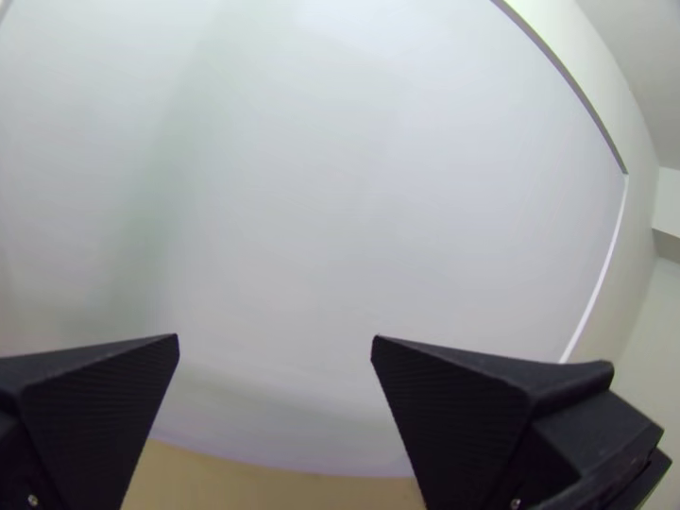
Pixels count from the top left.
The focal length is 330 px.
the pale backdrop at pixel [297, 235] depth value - 0.573 m.
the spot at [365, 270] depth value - 0.634 m.
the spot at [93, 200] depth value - 0.433 m.
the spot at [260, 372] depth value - 0.629 m.
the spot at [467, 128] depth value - 0.631 m.
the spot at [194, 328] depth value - 0.559 m.
